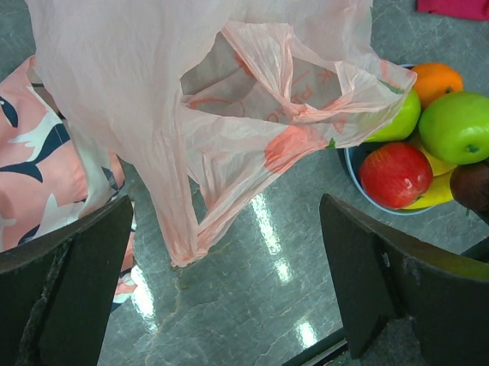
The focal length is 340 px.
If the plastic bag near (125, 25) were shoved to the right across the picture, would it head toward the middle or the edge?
the middle
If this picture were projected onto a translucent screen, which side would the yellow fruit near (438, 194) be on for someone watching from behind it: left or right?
left
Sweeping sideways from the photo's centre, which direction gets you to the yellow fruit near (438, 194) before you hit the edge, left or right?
right
